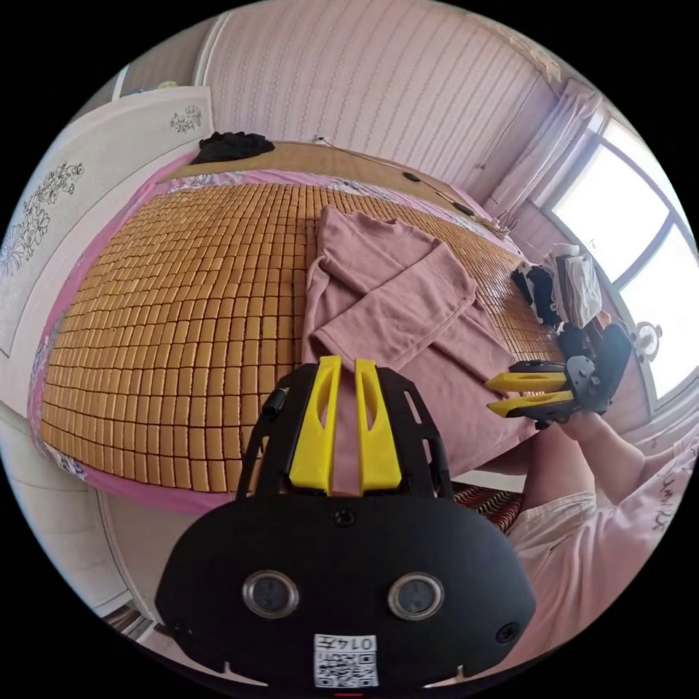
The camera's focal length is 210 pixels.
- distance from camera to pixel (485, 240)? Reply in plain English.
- Looks like 95.2 centimetres.
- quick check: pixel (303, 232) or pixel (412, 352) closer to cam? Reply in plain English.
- Pixel (412, 352) is nearer.
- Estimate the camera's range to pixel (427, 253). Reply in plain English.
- 59.6 centimetres from the camera.
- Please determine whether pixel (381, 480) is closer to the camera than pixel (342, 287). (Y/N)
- Y.
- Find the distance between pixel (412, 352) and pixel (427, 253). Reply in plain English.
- roughly 40.2 centimetres
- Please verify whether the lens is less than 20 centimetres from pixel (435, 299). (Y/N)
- N.
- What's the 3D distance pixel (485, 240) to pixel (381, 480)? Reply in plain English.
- That's roughly 139.8 centimetres.
